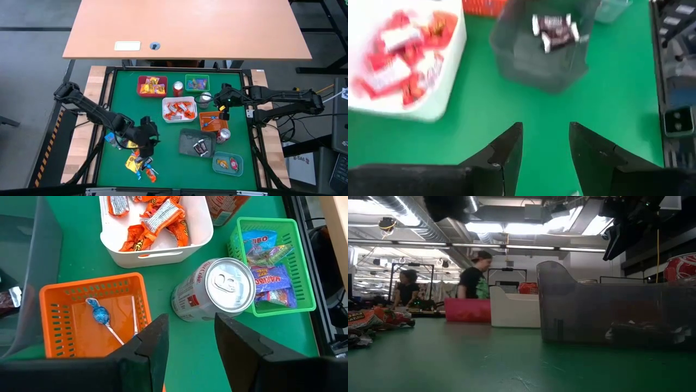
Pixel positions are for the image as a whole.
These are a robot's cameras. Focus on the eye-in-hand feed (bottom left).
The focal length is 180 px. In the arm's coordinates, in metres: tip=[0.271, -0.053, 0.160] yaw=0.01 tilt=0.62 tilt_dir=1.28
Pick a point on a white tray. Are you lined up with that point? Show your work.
White tray: at (164, 244)
Spot straight below the gripper: (157, 330)
Gap right in the image ≈ 0.005 m
Gap up in the image ≈ 0.136 m
Image right, in the arm's axes = (cos(yaw), sin(yaw)) = (cos(0.01), sin(0.01)) = (1.000, 0.010)
Image up, in the arm's axes = (-sin(yaw), cos(yaw)) = (-0.010, 1.000)
Move = gap right × image right + gap up × image up = 0.005 × (1.000, 0.010) + 0.136 × (-0.010, 1.000) = (0.004, 0.136) m
Goal = tip + move = (0.271, -0.053) + (0.004, 0.136) = (0.275, 0.083) m
Distance to move = √(0.004² + 0.136²) = 0.136 m
Lined up (within 0.02 m)? 0.136 ≥ 0.02, so no
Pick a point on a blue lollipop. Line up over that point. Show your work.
Blue lollipop: at (101, 316)
Spot straight below the gripper: (157, 330)
Gap right in the image ≈ -0.078 m
Gap up in the image ≈ 0.016 m
Image right, in the arm's axes = (cos(yaw), sin(yaw)) = (cos(0.01), sin(0.01)) = (1.000, 0.010)
Image up, in the arm's axes = (-sin(yaw), cos(yaw)) = (-0.010, 1.000)
Move = gap right × image right + gap up × image up = -0.078 × (1.000, 0.010) + 0.016 × (-0.010, 1.000) = (-0.078, 0.015) m
Goal = tip + move = (0.271, -0.053) + (-0.078, 0.015) = (0.193, -0.038) m
Distance to move = √((-0.078)² + 0.015²) = 0.079 m
Lined up before moving (within 0.02 m)? 0.079 ≥ 0.02, so no
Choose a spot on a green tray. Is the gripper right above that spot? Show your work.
Green tray: at (296, 267)
Spot straight below the gripper: (157, 330)
Gap right in the image ≈ 0.223 m
Gap up in the image ≈ 0.102 m
Image right, in the arm's axes = (cos(yaw), sin(yaw)) = (cos(0.01), sin(0.01)) = (1.000, 0.010)
Image up, in the arm's axes = (-sin(yaw), cos(yaw)) = (-0.010, 1.000)
Move = gap right × image right + gap up × image up = 0.223 × (1.000, 0.010) + 0.102 × (-0.010, 1.000) = (0.222, 0.104) m
Goal = tip + move = (0.271, -0.053) + (0.222, 0.104) = (0.493, 0.051) m
Distance to move = √(0.222² + 0.104²) = 0.245 m
Lined up (within 0.02 m)? 0.245 ≥ 0.02, so no
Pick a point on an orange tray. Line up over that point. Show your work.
Orange tray: at (54, 302)
Spot straight below the gripper: (157, 330)
Gap right in the image ≈ -0.127 m
Gap up in the image ≈ 0.029 m
Image right, in the arm's axes = (cos(yaw), sin(yaw)) = (cos(0.01), sin(0.01)) = (1.000, 0.010)
Image up, in the arm's axes = (-sin(yaw), cos(yaw)) = (-0.010, 1.000)
Move = gap right × image right + gap up × image up = -0.127 × (1.000, 0.010) + 0.029 × (-0.010, 1.000) = (-0.127, 0.028) m
Goal = tip + move = (0.271, -0.053) + (-0.127, 0.028) = (0.144, -0.025) m
Distance to move = √((-0.127)² + 0.028²) = 0.130 m
Lined up before moving (within 0.02 m)? 0.130 ≥ 0.02, so no
